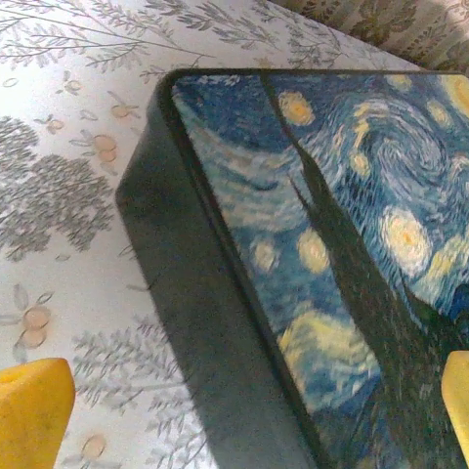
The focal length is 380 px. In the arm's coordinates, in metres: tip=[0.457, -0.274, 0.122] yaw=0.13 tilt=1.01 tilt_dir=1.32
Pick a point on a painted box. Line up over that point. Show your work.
Painted box: pixel (374, 219)
Going straight down, the gripper lands at: (145, 396)
Gap right in the image ≈ 0.065 m
Gap up in the image ≈ 0.065 m
Image right, in the arm's axes = (cos(yaw), sin(yaw)) = (cos(0.13), sin(0.13)) = (0.992, 0.130)
Image up, in the arm's axes = (-sin(yaw), cos(yaw)) = (-0.130, 0.992)
Move = gap right * image right + gap up * image up = 0.065 * (0.992, 0.130) + 0.065 * (-0.130, 0.992) = (0.056, 0.073) m
Target = tip + move = (0.457, -0.274) + (0.056, 0.073) = (0.513, -0.201) m
Distance to move = sqrt(0.056^2 + 0.073^2) = 0.092 m
Already lined up (within 0.02 m)? 0.092 >= 0.02, so no
